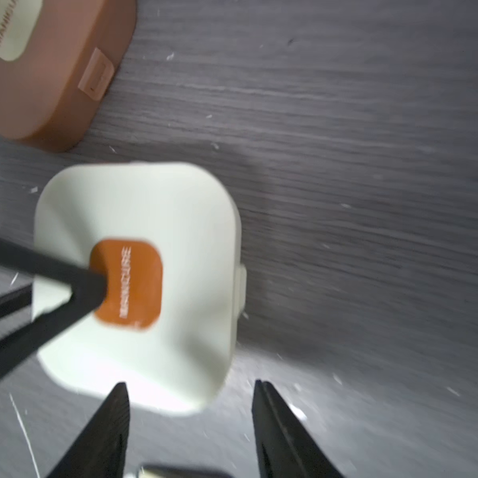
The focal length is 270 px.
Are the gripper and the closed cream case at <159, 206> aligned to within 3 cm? No
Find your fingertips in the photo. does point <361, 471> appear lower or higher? Lower
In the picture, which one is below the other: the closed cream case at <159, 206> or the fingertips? The fingertips
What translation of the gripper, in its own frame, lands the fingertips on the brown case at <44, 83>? Left by 8.0 cm, then up by 9.4 cm, then forward by 8.9 cm
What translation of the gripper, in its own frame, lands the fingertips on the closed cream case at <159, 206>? Left by 2.0 cm, then up by 4.8 cm, then forward by 4.8 cm
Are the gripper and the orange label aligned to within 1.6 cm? No
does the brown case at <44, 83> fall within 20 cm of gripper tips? Yes
